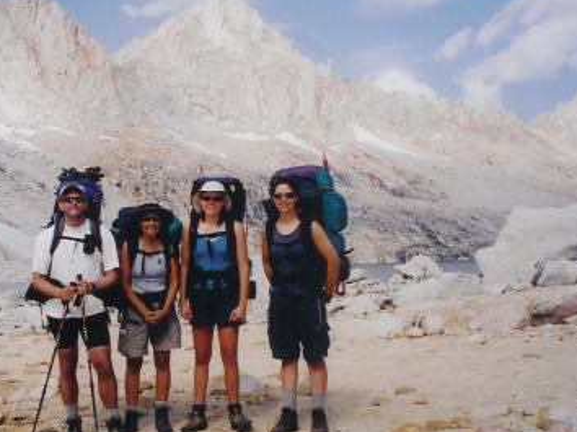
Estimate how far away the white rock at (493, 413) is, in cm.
580.9
